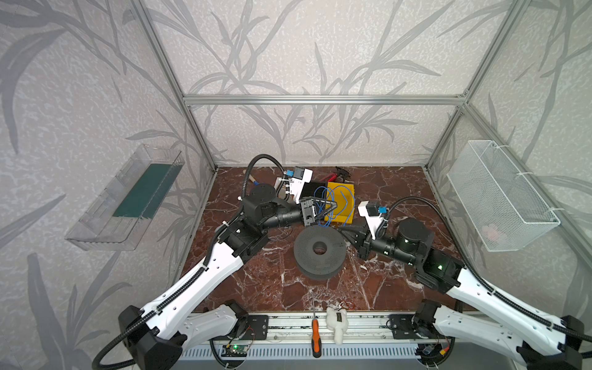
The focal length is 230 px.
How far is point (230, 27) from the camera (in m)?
0.78
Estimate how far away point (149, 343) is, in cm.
36.5
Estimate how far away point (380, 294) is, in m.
0.83
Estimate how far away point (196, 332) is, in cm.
50.3
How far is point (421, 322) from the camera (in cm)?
65.8
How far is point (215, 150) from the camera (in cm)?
119.2
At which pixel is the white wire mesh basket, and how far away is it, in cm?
(509, 209), 63.3 cm
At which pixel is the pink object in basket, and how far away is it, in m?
(488, 231), 0.749 m
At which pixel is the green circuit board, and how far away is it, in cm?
(234, 350), 72.1 cm
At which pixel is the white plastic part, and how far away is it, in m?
(337, 319), 0.735 m
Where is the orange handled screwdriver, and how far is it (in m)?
(316, 343), 0.699 m
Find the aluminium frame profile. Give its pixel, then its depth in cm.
(189, 100), 95.7 cm
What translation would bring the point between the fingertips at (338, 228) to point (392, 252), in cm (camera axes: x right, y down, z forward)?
12.5, 4.3, -8.1
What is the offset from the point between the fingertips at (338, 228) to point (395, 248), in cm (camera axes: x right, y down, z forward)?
12.6, 3.2, -9.2
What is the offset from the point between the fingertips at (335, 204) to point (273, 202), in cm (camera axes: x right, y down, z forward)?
-14.6, -1.3, -10.0
